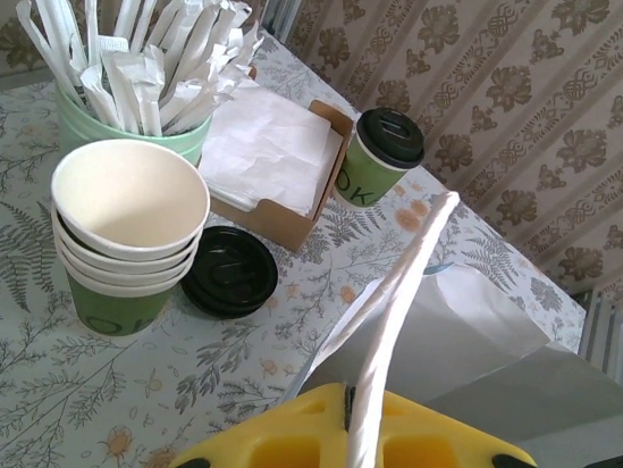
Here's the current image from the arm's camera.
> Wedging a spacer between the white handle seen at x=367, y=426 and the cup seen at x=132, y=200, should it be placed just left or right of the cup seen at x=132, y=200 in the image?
Right.
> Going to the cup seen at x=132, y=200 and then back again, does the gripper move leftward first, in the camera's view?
Yes.
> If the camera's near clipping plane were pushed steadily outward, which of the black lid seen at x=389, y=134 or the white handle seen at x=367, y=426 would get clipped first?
The white handle.
